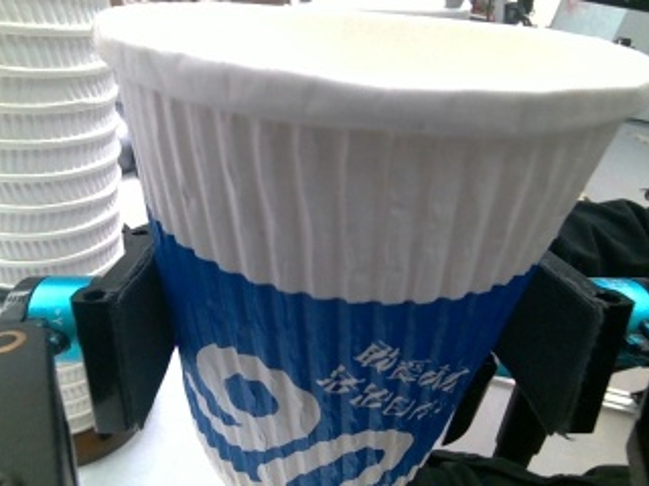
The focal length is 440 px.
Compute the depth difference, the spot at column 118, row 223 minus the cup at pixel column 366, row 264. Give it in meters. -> 0.174 meters
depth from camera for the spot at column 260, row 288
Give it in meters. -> 0.060 meters
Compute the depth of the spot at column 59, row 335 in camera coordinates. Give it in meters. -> 0.072 meters
